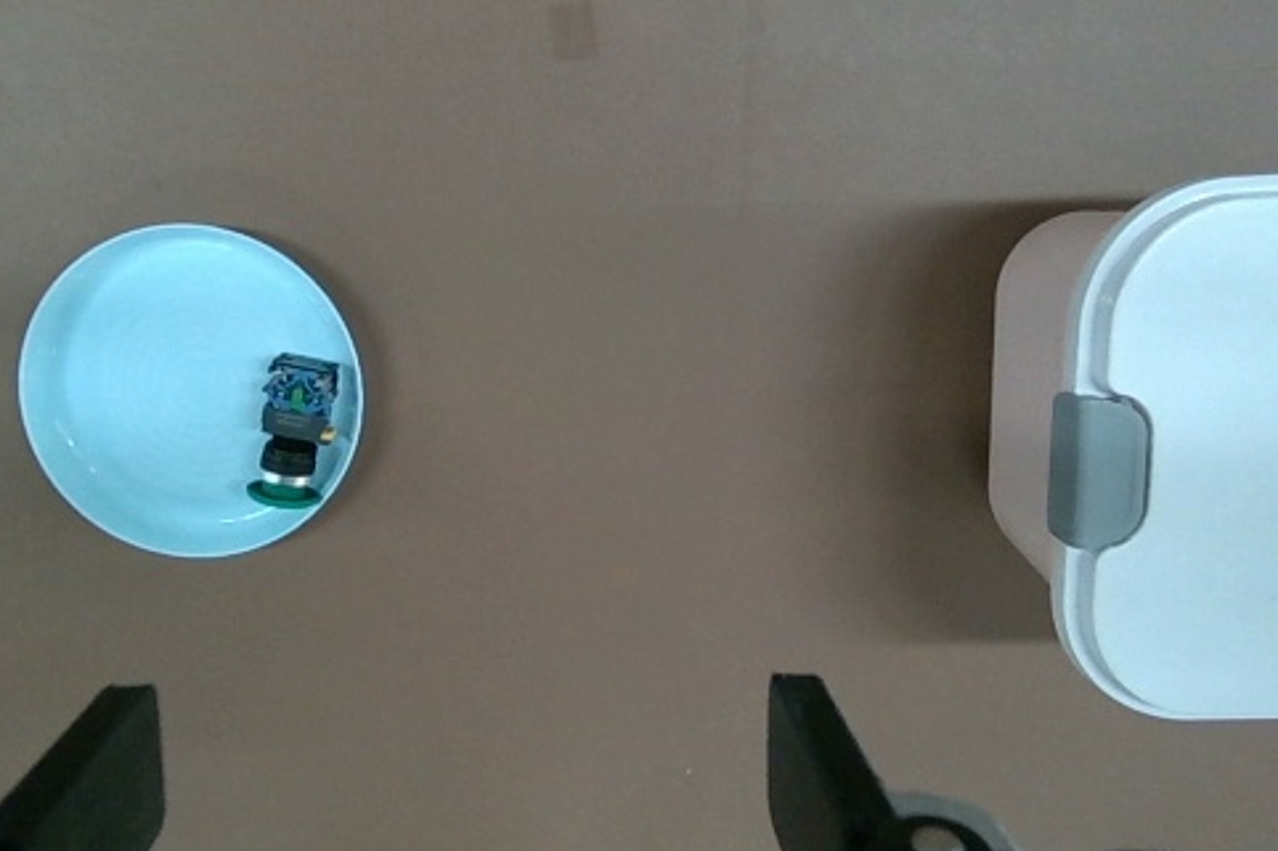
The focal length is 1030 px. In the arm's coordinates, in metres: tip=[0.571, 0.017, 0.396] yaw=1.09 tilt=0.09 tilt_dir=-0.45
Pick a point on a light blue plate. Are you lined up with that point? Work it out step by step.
Light blue plate: pixel (152, 343)
Spot straight below the gripper: (515, 294)
Gap right in the picture ≈ -0.201 m
Gap up in the picture ≈ -0.024 m
Picture right, in the arm's axes = (cos(yaw), sin(yaw)) = (cos(1.09), sin(1.09)) = (0.462, 0.887)
Picture up, in the arm's axes = (-sin(yaw), cos(yaw)) = (-0.887, 0.462)
Move = gap right × picture right + gap up × picture up = -0.201 × (0.462, 0.887) + (-0.024) × (-0.887, 0.462) = (-0.072, -0.189) m
Goal = tip + move = (0.571, 0.017) + (-0.072, -0.189) = (0.499, -0.172) m
Distance to move = √((-0.072)² + (-0.189)²) = 0.202 m
Lined up (within 0.02 m)? 0.202 ≥ 0.02, so no
